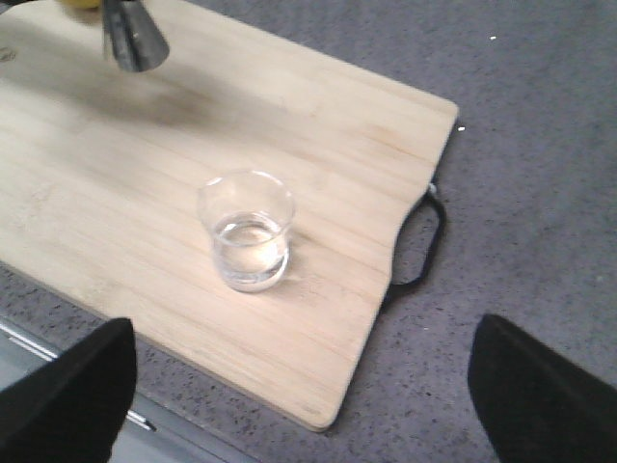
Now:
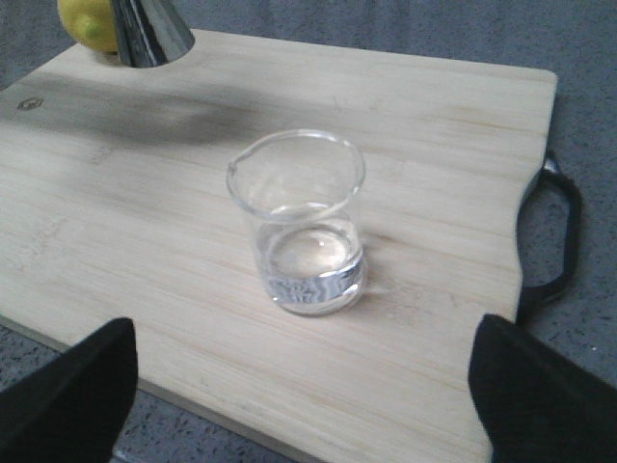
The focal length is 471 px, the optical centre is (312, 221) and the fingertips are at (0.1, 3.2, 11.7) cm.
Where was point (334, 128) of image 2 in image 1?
[278, 130]
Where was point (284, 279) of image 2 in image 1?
[230, 267]
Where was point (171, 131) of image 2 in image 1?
[139, 108]
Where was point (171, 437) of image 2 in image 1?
[143, 363]
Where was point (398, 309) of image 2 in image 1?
[306, 293]
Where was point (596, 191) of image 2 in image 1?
[461, 212]
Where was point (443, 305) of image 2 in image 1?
[336, 293]
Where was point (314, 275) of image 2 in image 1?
[252, 271]
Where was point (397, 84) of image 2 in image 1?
[335, 94]
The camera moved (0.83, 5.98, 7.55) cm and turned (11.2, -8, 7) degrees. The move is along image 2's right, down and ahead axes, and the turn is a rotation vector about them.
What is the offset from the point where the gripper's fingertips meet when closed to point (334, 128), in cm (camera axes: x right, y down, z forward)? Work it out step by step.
Same point in image 1: (278, 130)
Lens distortion: small
Corrected for the turn = (278, 130) rotated by (-11.2, 8, -7) degrees = (339, 224)
Parallax in y = 224 - 128 = 96 px
Pixels from centre = 224 - 221 = 3 px
Depth = (focal length * move down - pixels from centre * move ahead) / parallax = (471 * 5.98 - 3 * 7.55) / 96 = (2816.58 - 22.65) / 96 = 2793.93 / 96 = 29.1 cm
Right of the camera = (x - centre x) * depth / focal length = (334 - 312) * 29.1 / 471 = 1.4 cm
Down from the camera = (y - centre y) * depth / focal length = (128 - 221) * 29.1 / 471 = -5.7 cm
Offset = (right, down, depth) - fingertips = (1.4, -5.7, 29.1) - (0.1, 3.2, 11.7) = (1.3, -8.9, 17.4) cm
If I closed now, would that point be between the fingertips? no
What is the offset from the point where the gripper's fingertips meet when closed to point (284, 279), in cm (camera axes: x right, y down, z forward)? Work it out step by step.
Same point in image 1: (230, 267)
Lens distortion: small
Corrected for the turn = (230, 267) rotated by (-11.2, 8, -7) degrees = (307, 368)
Parallax in y = 368 - 279 = 89 px
Pixels from centre = 368 - 221 = 147 px
Depth = (focal length * move down - pixels from centre * move ahead) / parallax = (471 * 5.98 - 147 * 7.55) / 89 = (2816.58 - 1109.85) / 89 = 1706.73 / 89 = 19.2 cm
Right of the camera = (x - centre x) * depth / focal length = (284 - 312) * 19.2 / 471 = -1.1 cm
Down from the camera = (y - centre y) * depth / focal length = (279 - 221) * 19.2 / 471 = 2.4 cm
Offset = (right, down, depth) - fingertips = (-1.1, 2.4, 19.2) - (0.1, 3.2, 11.7) = (-1.2, -0.8, 7.5) cm
If I closed now, would that point be between the fingertips? no
